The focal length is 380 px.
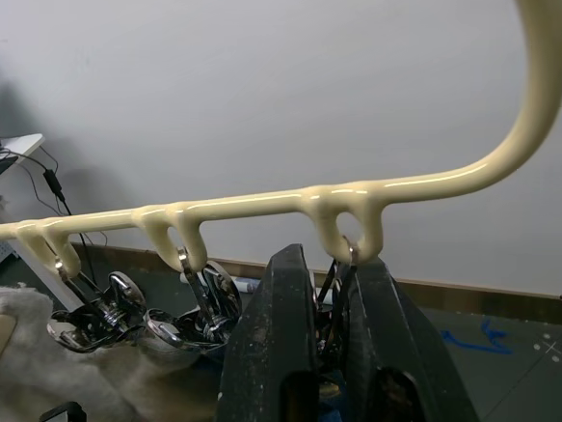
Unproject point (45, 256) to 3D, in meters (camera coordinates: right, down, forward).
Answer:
(-0.066, 0.013, 0.107)

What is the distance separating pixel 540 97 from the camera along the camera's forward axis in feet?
0.214

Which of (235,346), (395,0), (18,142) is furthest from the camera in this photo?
(18,142)

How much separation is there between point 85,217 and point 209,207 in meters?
0.040

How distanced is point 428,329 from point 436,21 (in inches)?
28.67

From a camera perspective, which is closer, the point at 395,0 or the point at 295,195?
the point at 295,195

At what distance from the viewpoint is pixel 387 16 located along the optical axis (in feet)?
2.215

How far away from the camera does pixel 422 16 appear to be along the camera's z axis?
0.657 m

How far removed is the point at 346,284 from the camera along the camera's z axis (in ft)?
0.268

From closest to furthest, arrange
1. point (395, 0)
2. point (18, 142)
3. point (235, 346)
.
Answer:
point (235, 346)
point (395, 0)
point (18, 142)

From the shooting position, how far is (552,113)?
0.212 feet

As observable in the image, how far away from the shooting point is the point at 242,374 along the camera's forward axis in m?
0.060

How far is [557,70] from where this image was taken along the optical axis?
0.064 meters

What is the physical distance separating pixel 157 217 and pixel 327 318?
45 millimetres

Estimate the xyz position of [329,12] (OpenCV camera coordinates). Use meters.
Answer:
(0.090, -0.369, 0.700)

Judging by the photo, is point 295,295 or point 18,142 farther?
point 18,142

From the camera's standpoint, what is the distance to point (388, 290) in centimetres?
7.5

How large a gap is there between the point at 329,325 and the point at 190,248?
37mm

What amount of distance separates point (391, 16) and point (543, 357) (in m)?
0.878

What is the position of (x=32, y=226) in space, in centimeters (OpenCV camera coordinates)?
(-6.8, 0.4, 10.4)

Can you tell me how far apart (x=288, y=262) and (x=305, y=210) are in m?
0.014

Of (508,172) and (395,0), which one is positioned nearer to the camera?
(508,172)

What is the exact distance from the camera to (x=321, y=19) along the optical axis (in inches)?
28.06
